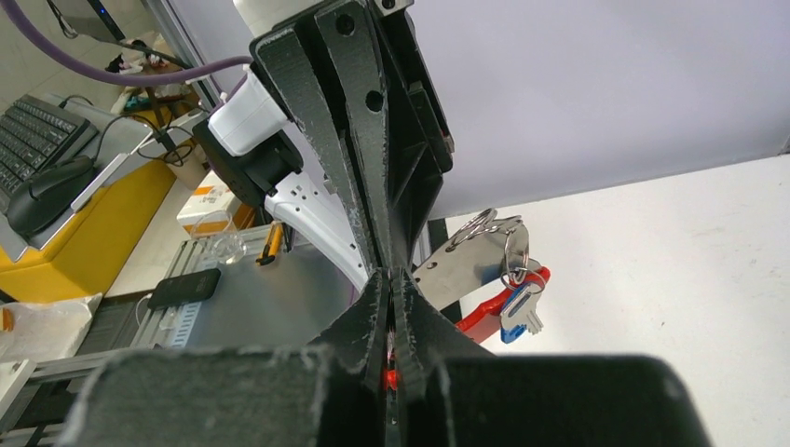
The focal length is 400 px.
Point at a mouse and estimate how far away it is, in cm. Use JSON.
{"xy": [42, 197], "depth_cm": 42.3}
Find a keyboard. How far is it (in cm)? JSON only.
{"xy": [45, 134], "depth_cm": 53.1}
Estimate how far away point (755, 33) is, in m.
0.631
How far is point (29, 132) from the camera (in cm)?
55.9
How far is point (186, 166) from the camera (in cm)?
262.5
